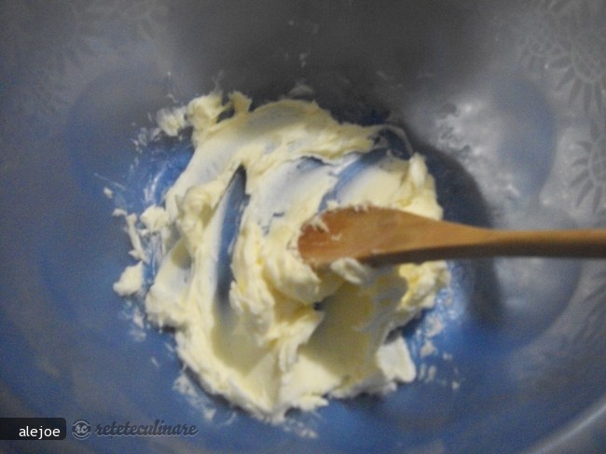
- sensor-to-pale yellow butter distance: 40.4 cm.
- distance the spot at pixel (511, 321) to the spot at pixel (526, 288): 1.7 cm.
- the spot at pixel (511, 321) range from camera: 41.9 cm.
- distance camera to the spot at pixel (587, 294): 39.7 cm.
- sensor-to-spot at pixel (17, 38) distance: 40.0 cm.
- the spot at pixel (17, 38) to the pale yellow butter seen at (269, 281) dist: 15.6 cm.
- range to the spot at pixel (526, 288): 42.2 cm.
